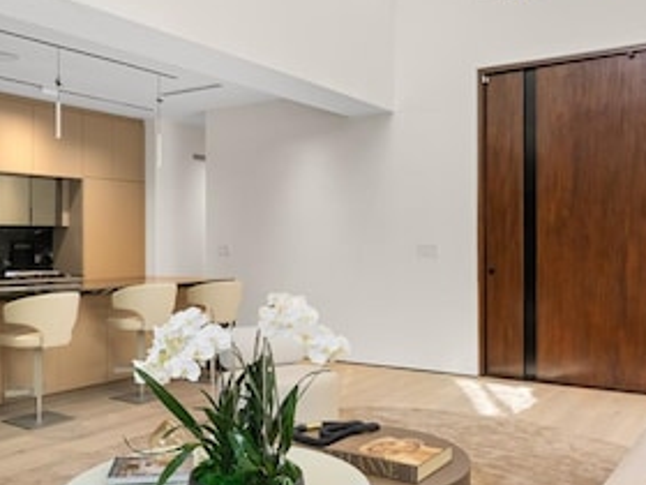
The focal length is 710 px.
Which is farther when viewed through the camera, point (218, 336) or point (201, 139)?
point (201, 139)

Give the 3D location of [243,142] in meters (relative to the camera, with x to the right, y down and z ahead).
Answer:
(-0.86, -1.07, 7.51)

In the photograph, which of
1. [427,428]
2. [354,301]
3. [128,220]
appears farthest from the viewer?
[128,220]

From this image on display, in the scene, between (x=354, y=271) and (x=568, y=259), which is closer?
(x=568, y=259)

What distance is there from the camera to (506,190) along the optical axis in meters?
5.97

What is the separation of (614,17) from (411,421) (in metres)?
3.46

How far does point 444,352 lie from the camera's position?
20.6 feet

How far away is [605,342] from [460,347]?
118 cm

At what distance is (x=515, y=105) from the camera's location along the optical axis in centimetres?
593

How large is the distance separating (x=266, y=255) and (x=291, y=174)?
2.90 feet

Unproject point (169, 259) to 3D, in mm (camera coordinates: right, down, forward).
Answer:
(-1895, 212, 8622)

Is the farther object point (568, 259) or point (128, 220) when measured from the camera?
point (128, 220)

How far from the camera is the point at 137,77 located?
20.3ft

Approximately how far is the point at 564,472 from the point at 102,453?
7.86 ft

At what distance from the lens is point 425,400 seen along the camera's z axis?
17.1ft

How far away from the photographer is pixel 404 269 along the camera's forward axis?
6466 millimetres

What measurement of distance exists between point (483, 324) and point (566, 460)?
2.39 m

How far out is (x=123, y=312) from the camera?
5395 millimetres

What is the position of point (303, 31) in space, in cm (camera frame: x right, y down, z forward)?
(-15, -155, 517)

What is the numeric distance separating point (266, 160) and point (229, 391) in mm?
5445

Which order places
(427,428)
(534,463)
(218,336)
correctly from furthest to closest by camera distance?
(427,428) → (534,463) → (218,336)

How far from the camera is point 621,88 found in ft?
18.0

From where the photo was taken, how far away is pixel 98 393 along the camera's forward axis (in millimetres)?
5305
